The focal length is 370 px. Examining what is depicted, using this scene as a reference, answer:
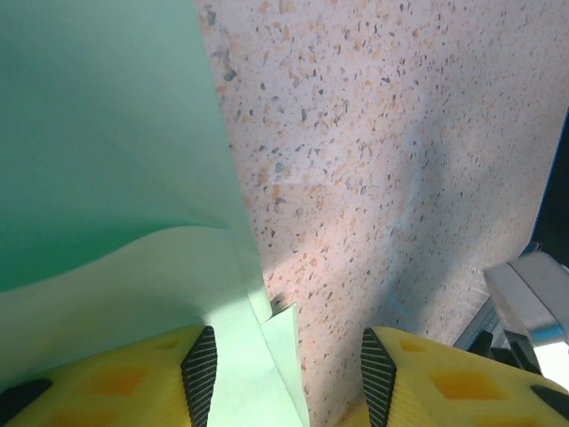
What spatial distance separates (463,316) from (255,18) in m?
0.30

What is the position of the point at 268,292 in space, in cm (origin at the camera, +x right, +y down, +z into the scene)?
(-0.5, 2.4, 10.9)

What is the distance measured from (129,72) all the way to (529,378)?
0.09 meters

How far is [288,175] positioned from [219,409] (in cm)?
7.0

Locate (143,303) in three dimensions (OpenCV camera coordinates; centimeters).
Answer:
(-3.0, 1.9, 7.7)

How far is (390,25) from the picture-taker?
11.5cm

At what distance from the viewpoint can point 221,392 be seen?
104 mm

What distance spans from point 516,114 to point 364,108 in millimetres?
194

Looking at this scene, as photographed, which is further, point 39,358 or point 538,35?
point 538,35

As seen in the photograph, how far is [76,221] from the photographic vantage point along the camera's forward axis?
0.06m

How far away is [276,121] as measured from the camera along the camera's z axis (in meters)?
0.09

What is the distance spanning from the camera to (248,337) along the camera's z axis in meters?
0.11

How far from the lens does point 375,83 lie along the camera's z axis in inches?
4.66

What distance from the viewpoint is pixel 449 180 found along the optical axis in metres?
0.19

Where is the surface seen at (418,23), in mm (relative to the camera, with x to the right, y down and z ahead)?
(47, -67, 127)

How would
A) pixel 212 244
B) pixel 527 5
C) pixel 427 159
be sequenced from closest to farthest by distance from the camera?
pixel 212 244, pixel 427 159, pixel 527 5

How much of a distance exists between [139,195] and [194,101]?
22 mm

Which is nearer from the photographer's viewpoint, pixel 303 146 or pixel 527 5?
pixel 303 146

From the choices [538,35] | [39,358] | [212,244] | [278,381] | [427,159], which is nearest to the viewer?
[39,358]

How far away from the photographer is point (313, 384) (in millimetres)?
147

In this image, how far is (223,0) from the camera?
0.237 feet

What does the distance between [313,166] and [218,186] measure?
3.4cm

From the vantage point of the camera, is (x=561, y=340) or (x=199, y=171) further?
(x=561, y=340)
